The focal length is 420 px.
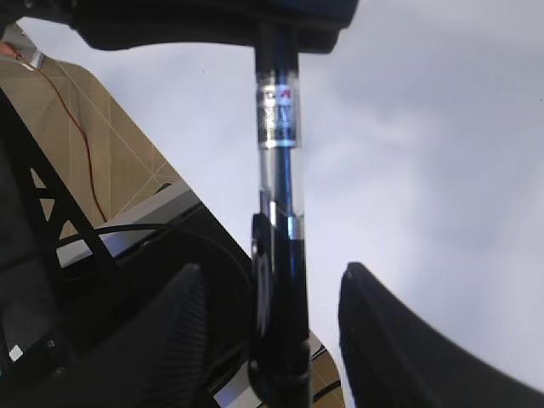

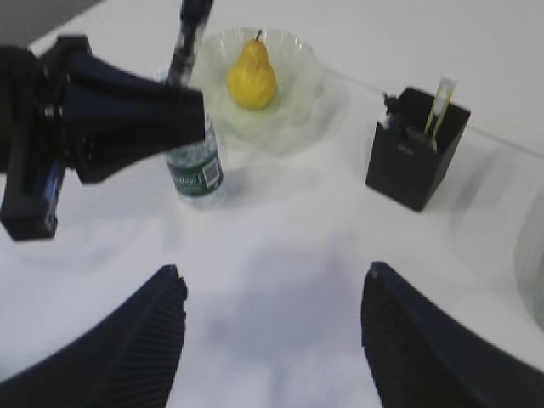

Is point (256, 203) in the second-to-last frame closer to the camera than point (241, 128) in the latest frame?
Yep
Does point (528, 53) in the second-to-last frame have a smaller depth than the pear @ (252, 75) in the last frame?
Yep
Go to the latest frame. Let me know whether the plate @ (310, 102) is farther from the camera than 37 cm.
Yep
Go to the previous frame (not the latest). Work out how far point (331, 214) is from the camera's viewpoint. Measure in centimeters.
About 32 cm
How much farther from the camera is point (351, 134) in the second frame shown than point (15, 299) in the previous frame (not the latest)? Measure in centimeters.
10 cm
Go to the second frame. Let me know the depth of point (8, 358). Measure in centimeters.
About 43 cm
